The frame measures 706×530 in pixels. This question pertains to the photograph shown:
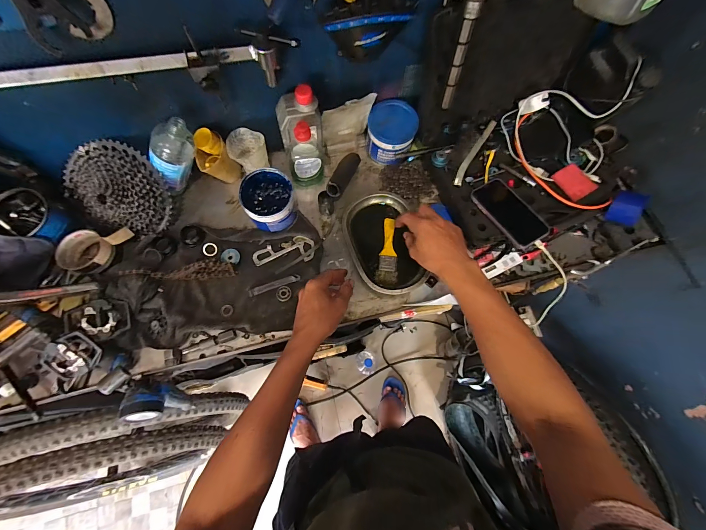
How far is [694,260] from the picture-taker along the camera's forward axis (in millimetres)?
601

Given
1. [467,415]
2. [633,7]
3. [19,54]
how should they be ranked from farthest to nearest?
[467,415] → [19,54] → [633,7]

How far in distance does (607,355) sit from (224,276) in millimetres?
1020

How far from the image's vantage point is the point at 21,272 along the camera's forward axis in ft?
1.762

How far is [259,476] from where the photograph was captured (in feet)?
1.155

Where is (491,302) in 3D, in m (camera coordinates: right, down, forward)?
(0.192, 0.052, 0.416)

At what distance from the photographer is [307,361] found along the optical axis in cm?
41.0

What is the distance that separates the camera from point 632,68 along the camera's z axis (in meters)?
0.535

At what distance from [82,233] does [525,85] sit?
0.945 m

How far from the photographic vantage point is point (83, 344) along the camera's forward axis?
0.504m

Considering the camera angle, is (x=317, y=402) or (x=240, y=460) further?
(x=317, y=402)

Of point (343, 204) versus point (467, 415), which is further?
point (467, 415)

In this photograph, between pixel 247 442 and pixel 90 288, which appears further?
pixel 90 288

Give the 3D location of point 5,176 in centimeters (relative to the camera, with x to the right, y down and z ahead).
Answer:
(-62.8, -16.0, 54.4)

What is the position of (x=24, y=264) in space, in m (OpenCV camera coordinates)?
(-0.583, -0.001, 0.533)

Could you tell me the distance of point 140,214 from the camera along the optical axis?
58.2 cm

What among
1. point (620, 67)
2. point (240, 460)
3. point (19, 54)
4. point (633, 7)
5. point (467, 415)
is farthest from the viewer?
point (467, 415)

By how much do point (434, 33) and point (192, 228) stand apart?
55.6 centimetres

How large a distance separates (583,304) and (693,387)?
11.02 inches

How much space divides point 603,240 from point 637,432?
1.829 feet

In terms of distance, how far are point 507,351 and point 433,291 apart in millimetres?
217

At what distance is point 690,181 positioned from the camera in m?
0.593

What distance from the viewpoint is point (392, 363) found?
4.386 ft
